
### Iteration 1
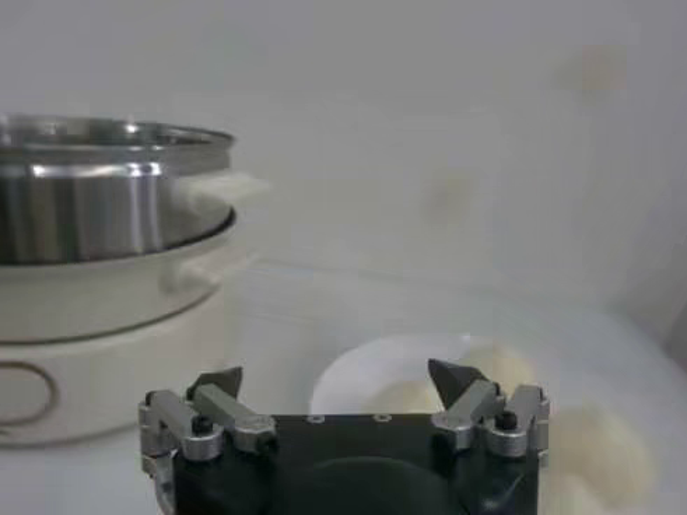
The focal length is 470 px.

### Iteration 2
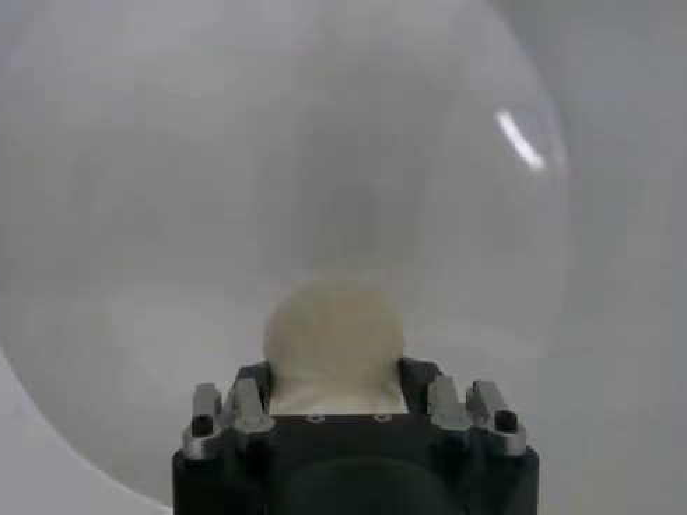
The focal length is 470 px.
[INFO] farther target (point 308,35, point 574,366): point 574,366
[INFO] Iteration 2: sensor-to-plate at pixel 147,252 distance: 25.4cm
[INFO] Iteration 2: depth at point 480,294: 31.5cm
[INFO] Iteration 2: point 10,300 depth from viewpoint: 23.5cm
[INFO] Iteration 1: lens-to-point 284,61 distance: 65.2cm
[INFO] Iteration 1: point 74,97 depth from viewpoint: 69.7cm
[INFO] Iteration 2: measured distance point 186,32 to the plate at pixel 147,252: 12.0cm
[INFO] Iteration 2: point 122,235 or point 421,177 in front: point 122,235
